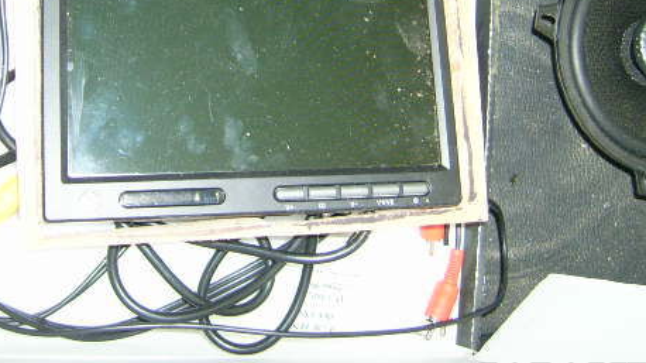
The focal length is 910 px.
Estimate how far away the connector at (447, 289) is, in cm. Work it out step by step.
Edges: (461, 249), (435, 321)
Physical size ~ 3.4 cm
Apparent size = sqrt((461 - 435)**2 + (321 - 249)**2) = 77 px
Depth = focal length * physical size / apparent size = 910 * 3.4 / 77 = 40.2 cm
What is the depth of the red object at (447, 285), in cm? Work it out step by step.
Edges: (461, 249), (435, 321)
Physical size ~ 3.3 cm
Apparent size = sqrt((461 - 435)**2 + (321 - 249)**2) = 77 px
Depth = focal length * physical size / apparent size = 910 * 3.3 / 77 = 39.0 cm
